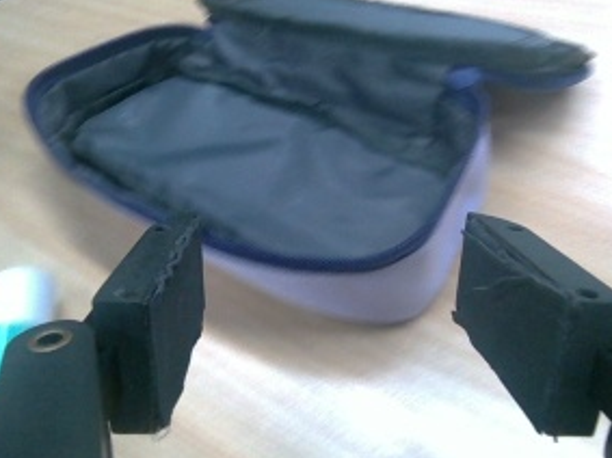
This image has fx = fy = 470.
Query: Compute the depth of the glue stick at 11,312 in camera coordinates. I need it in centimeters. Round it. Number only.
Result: 17
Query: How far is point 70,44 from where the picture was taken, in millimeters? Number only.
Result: 362
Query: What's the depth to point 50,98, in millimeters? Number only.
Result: 237
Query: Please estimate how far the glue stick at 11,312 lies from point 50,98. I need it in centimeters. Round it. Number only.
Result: 12
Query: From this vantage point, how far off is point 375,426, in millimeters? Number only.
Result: 150
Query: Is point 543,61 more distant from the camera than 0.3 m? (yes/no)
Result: no
